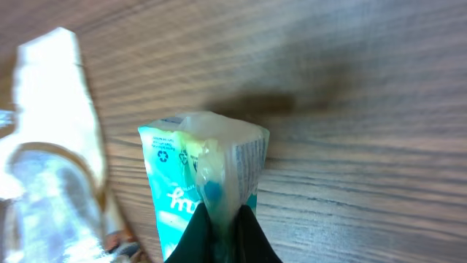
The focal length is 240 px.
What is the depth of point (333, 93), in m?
0.12
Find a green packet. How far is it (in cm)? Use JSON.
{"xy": [205, 148], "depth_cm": 8.0}
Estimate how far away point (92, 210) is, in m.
0.17
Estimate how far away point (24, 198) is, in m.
0.19
